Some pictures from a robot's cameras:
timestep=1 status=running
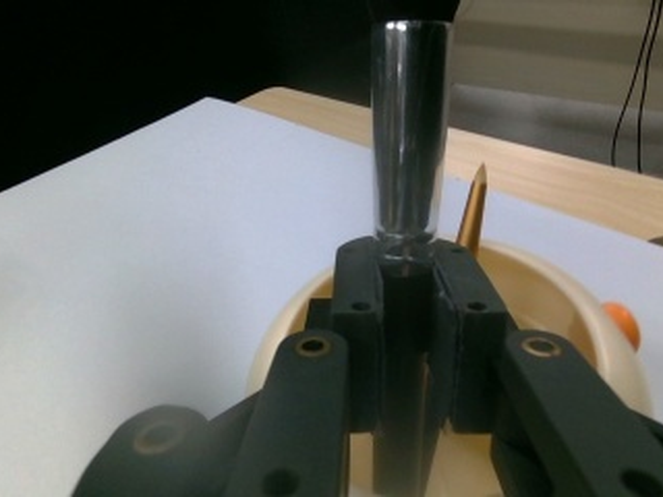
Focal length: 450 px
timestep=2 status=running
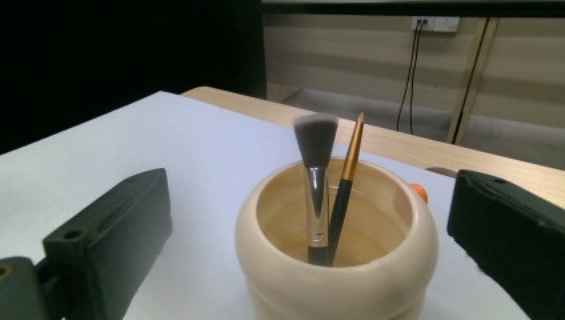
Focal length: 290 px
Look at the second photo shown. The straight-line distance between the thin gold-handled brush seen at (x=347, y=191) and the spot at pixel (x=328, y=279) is 2.6in.
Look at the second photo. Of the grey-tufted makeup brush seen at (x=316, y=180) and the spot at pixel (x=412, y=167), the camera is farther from the spot at pixel (x=412, y=167).
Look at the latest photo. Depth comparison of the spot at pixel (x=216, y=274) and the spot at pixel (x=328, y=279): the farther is the spot at pixel (x=216, y=274).
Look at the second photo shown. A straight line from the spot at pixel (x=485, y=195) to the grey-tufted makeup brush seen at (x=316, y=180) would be 3.8in long.
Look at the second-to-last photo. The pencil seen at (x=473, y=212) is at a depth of 5.1in.
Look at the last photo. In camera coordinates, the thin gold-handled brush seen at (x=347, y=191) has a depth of 6.7in.
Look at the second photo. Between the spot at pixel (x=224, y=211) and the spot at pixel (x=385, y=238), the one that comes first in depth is the spot at pixel (x=385, y=238).
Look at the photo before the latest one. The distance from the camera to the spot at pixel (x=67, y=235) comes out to 15.3in.
